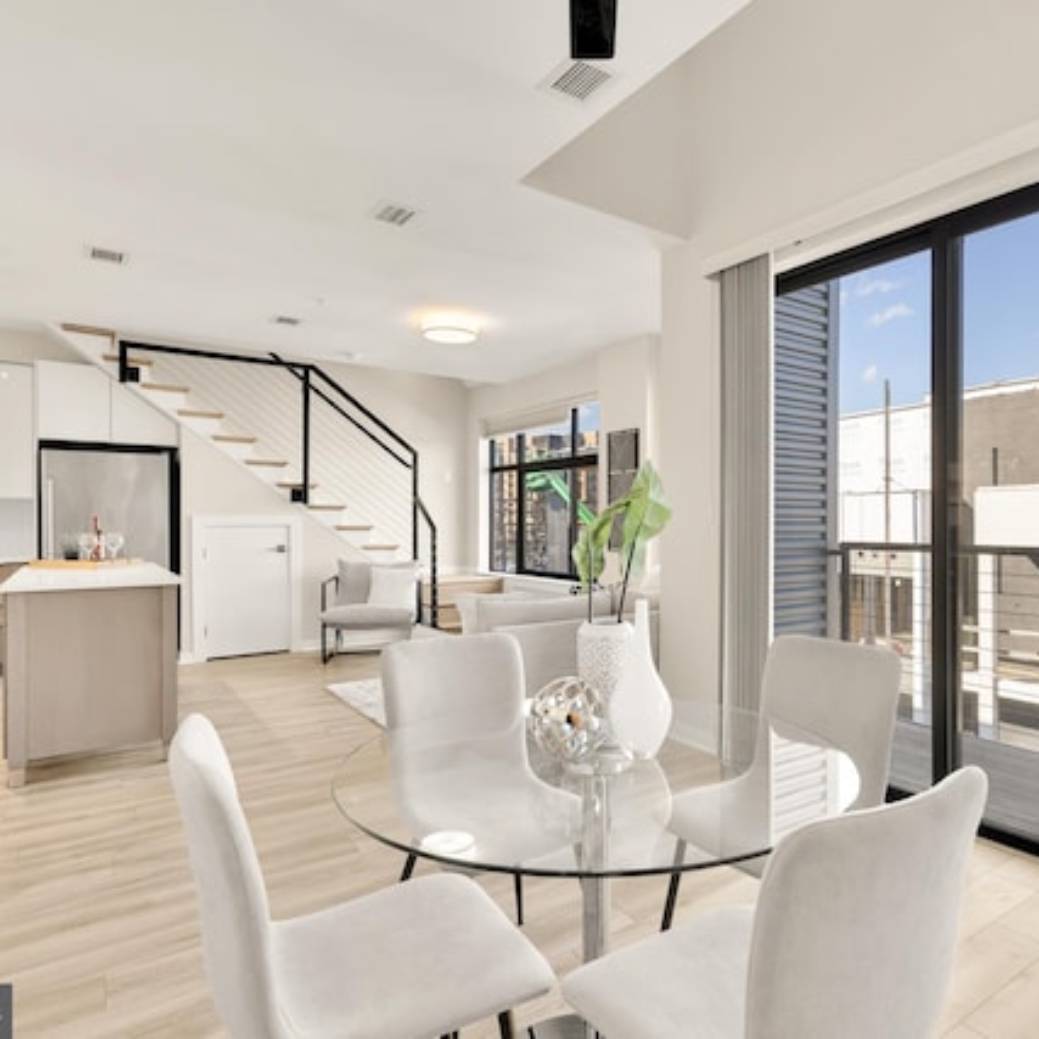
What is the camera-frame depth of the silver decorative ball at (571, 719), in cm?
163.6
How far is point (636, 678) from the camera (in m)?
1.872
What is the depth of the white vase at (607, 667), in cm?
194.7
